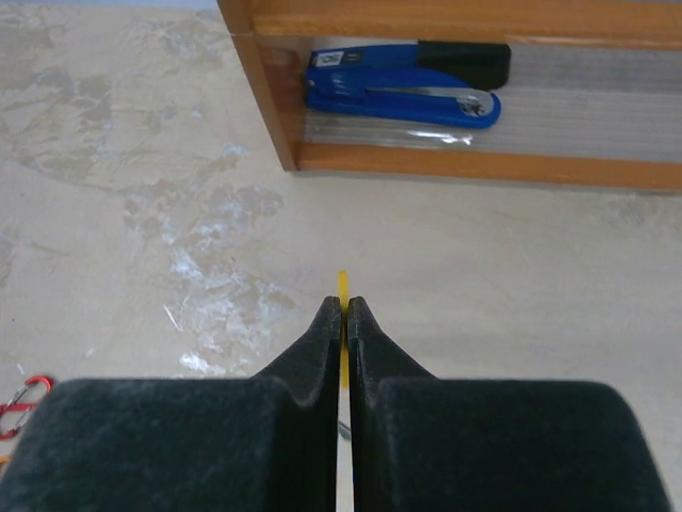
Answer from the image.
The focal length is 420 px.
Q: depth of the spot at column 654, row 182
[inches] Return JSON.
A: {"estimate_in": 12.0}
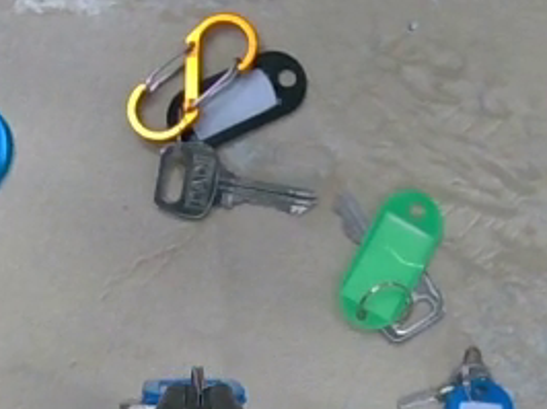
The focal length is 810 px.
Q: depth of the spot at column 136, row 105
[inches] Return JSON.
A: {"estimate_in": 10.6}
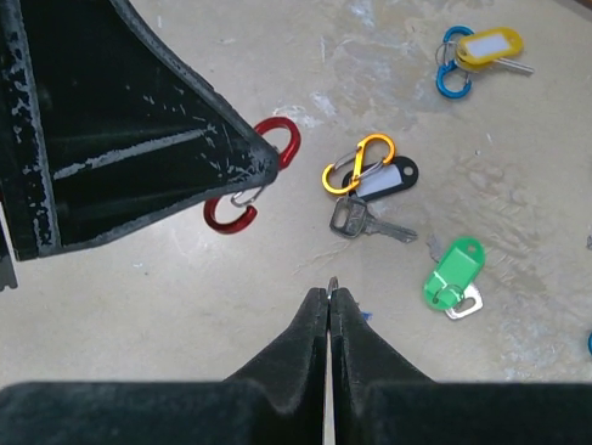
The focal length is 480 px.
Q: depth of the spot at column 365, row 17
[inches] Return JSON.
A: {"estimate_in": 12.8}
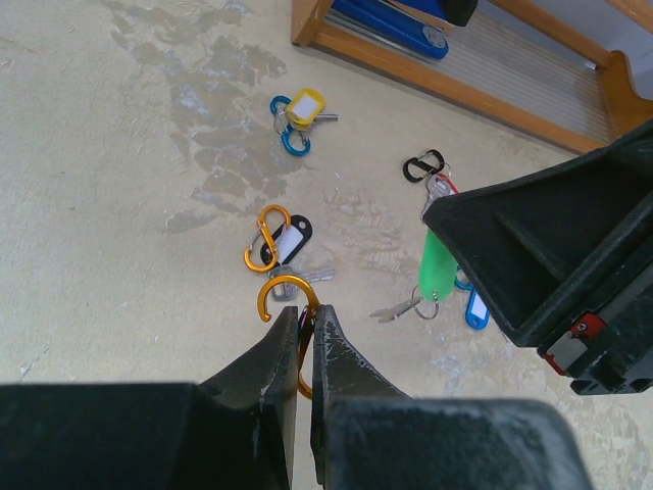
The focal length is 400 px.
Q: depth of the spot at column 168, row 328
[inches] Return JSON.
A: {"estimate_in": 9.4}
